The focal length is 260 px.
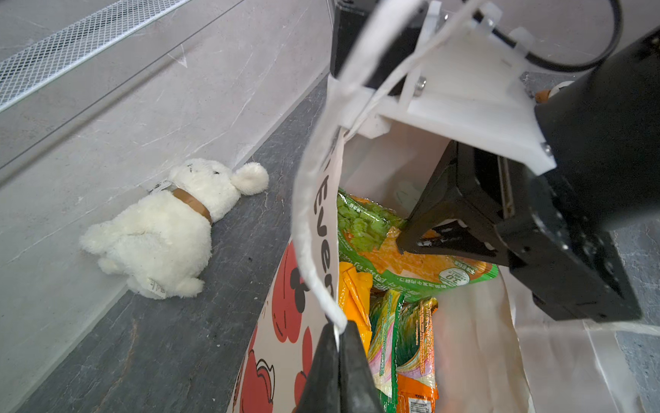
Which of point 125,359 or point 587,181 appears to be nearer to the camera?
point 587,181

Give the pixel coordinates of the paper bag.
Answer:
(288, 306)

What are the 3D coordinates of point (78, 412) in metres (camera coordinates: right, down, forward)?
(-0.341, 0.261, 0.376)

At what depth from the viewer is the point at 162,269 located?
1.220 feet

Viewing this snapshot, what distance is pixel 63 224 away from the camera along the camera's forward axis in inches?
15.56

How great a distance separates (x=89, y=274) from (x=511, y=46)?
600 mm

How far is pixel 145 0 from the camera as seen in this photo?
339 mm

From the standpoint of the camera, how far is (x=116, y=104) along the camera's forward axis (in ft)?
1.304

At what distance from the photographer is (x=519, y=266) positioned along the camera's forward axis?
0.327 feet

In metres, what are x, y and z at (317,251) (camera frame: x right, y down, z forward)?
(-0.005, 0.016, 0.104)

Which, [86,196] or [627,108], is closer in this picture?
[627,108]

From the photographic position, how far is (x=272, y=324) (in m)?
0.157

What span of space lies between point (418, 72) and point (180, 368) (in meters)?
0.448

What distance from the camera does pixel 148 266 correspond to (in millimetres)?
362

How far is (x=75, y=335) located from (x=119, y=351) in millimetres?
102

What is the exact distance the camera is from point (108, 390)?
0.381 metres

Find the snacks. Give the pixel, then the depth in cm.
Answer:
(390, 334), 22.5 cm

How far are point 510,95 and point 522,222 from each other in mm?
46

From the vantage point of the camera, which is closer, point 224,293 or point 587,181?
point 587,181
